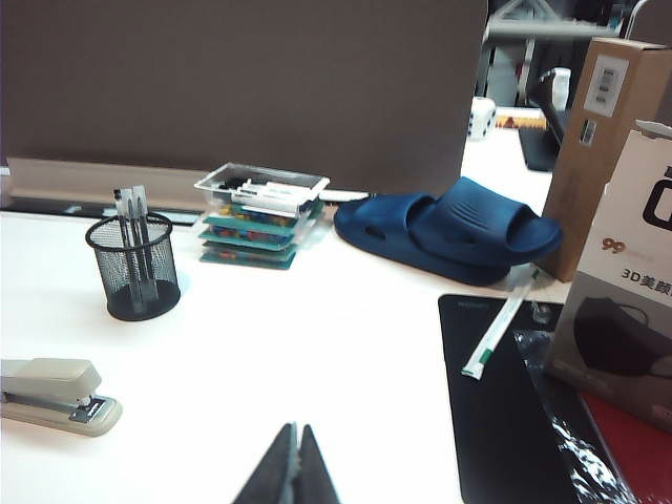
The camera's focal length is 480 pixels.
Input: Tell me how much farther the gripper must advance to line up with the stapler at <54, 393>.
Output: 0.208 m.
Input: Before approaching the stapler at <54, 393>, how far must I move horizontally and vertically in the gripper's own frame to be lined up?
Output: Left by 0.233 m / down by 0.225 m.
